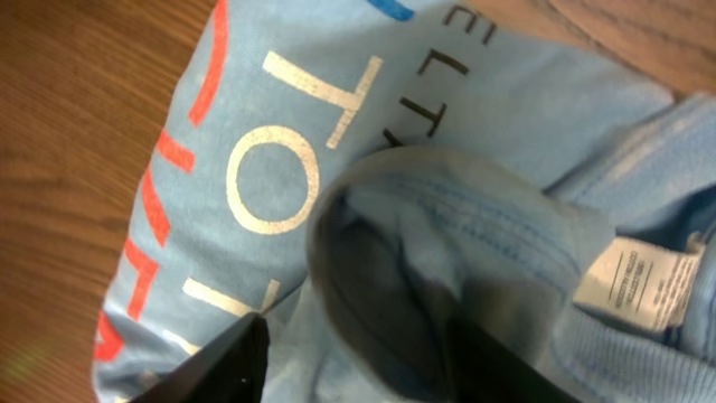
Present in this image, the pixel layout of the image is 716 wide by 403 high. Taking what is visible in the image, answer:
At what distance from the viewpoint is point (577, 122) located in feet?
0.347

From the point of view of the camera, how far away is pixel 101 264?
19.6 centimetres

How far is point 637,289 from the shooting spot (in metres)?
0.109

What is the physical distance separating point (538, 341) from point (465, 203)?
43mm

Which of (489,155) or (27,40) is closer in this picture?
(489,155)

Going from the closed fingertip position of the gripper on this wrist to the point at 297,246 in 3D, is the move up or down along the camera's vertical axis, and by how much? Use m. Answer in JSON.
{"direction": "up", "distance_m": 0.018}

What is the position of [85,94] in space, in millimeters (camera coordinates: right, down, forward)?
(-126, -49, 168)

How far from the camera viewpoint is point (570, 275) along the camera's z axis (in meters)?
0.102

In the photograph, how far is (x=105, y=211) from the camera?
7.28 inches

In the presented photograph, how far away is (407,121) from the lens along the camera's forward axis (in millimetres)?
110

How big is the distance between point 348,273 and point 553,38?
10.5 centimetres

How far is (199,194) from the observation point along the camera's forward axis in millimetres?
127

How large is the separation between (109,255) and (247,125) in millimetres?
134

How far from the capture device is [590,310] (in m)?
0.112

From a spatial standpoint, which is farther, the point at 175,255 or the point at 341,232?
the point at 175,255

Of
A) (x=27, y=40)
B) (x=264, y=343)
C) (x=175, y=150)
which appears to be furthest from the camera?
(x=27, y=40)

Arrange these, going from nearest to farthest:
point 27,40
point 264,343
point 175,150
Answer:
1. point 264,343
2. point 175,150
3. point 27,40

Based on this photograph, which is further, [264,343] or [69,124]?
[69,124]

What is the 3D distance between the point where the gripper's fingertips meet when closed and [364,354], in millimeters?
13

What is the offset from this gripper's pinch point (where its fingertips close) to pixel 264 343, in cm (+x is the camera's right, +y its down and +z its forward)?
(-2.4, 0.4, 0.2)

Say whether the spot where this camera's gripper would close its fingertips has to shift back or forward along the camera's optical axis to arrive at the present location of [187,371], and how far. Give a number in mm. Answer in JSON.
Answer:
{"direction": "back", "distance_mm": 32}

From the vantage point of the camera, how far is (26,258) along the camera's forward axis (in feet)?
0.676

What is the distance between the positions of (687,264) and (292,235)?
12.1cm

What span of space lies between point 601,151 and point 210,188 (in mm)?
124

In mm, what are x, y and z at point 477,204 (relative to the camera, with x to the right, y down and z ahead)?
(34, 1, 99)

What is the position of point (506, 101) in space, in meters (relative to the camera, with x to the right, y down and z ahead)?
(0.044, -0.029, 0.105)

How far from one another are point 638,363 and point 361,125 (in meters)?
0.108
